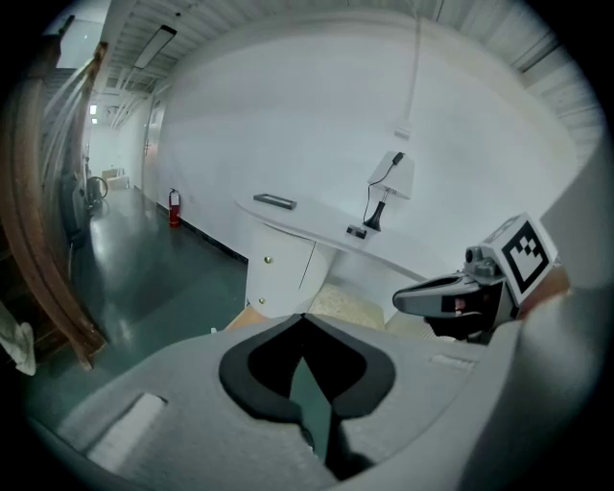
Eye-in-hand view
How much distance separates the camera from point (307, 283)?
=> 57.5 centimetres or so.
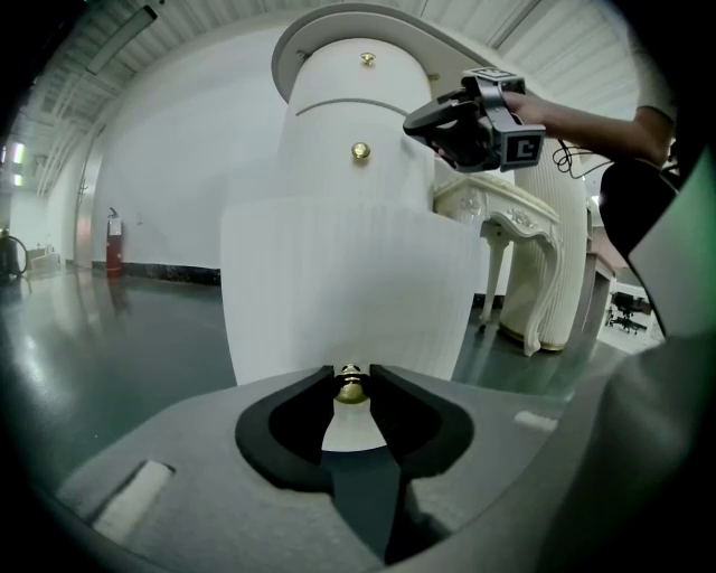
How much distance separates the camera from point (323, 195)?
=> 21.8 centimetres or so.
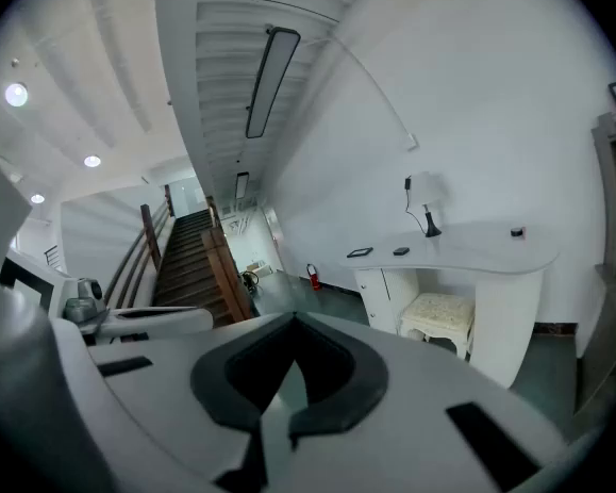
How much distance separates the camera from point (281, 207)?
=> 322.1 centimetres or so.
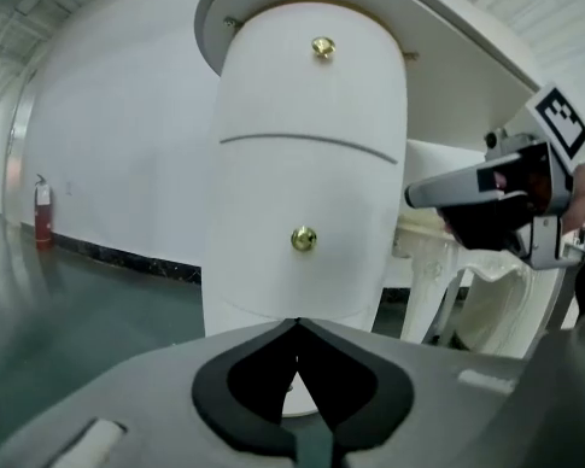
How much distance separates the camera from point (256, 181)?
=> 19.9 centimetres or so.
